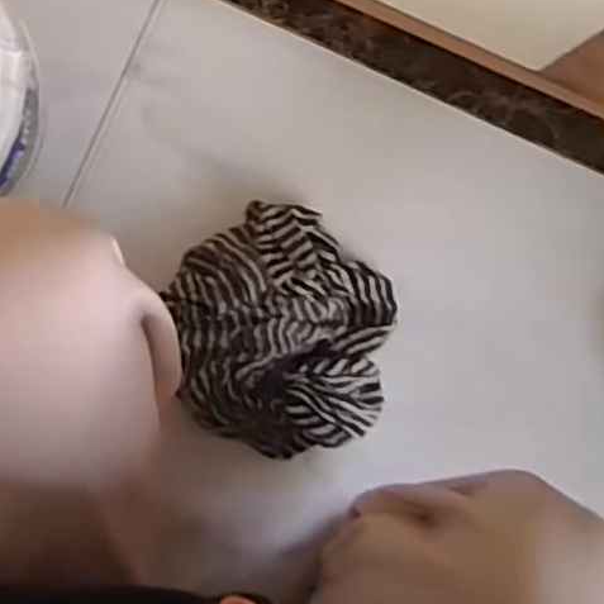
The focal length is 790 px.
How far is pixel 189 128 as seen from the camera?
70.2cm

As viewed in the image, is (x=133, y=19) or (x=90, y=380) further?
(x=133, y=19)

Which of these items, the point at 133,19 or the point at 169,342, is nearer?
the point at 169,342

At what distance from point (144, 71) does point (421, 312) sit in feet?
1.07

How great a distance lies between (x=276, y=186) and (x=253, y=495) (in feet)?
0.89

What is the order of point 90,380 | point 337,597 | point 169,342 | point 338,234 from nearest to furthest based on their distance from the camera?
point 90,380 → point 169,342 → point 337,597 → point 338,234

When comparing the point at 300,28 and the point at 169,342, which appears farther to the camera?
the point at 300,28

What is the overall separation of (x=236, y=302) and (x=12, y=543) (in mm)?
307

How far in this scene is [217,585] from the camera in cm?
64.4

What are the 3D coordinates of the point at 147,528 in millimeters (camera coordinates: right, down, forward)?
(-96, 140, 487)

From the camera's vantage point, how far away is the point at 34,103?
0.59 m

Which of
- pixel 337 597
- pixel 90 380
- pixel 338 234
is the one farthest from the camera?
pixel 338 234

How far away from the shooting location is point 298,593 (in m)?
0.64

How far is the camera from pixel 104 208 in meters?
0.70

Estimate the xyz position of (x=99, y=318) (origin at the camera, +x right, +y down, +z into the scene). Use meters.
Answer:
(-0.097, 0.008, 0.373)

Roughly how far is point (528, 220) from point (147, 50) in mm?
373

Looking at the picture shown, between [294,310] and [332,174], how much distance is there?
12.8 centimetres

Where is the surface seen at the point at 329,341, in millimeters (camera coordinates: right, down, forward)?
(24, 34, 692)

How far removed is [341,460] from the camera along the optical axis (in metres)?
0.68

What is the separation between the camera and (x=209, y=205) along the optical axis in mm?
716

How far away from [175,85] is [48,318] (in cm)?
39.3

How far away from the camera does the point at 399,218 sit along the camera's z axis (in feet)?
2.29

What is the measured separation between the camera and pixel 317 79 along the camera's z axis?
2.263 ft
